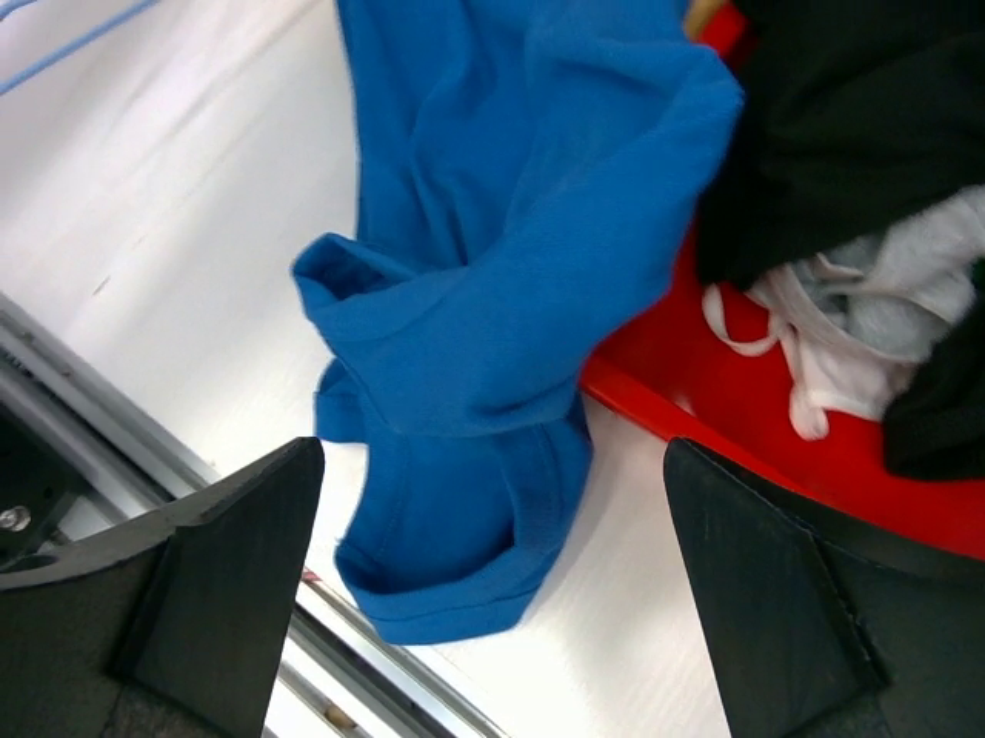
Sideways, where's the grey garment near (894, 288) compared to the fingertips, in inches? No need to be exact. right 6 inches
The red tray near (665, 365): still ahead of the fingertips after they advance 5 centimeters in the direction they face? yes
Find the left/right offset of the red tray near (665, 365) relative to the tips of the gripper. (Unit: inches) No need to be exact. right 3 inches
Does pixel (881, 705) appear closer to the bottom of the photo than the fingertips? yes
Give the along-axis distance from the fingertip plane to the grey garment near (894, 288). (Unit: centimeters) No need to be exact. about 9 centimeters
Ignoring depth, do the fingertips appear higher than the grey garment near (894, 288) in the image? no
